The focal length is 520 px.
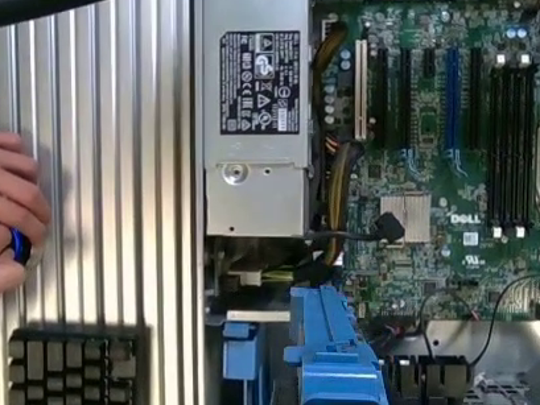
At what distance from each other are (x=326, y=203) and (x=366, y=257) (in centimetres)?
9.9

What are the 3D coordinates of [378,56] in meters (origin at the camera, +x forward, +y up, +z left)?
(0.469, 0.129, -0.096)

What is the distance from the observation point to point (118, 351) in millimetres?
479

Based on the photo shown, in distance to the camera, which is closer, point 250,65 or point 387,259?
point 250,65

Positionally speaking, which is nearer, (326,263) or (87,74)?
(326,263)

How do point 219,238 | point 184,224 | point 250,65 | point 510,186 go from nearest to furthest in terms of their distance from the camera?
point 250,65 → point 219,238 → point 510,186 → point 184,224

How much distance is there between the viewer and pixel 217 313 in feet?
1.154

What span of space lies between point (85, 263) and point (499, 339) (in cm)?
40.9

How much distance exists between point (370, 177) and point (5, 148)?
0.341 meters

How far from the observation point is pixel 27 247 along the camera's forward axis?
49.3cm

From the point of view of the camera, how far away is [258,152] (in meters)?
0.334

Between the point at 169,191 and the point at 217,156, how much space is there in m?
0.186

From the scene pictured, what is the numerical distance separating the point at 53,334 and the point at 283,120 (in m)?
0.326

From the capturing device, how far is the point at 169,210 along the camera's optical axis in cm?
50.9

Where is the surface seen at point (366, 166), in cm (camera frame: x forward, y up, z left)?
(47.6, 3.2, -8.8)

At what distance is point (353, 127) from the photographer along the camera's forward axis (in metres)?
0.474

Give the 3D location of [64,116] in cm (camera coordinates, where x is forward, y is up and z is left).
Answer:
(52.0, 8.2, 19.9)

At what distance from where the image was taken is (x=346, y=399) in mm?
109

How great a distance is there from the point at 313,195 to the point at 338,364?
12.36 inches

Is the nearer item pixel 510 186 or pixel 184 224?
pixel 510 186

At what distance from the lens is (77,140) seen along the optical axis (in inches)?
20.54

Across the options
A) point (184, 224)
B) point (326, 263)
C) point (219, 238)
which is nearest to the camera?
point (219, 238)

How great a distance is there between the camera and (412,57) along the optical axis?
47.1 cm
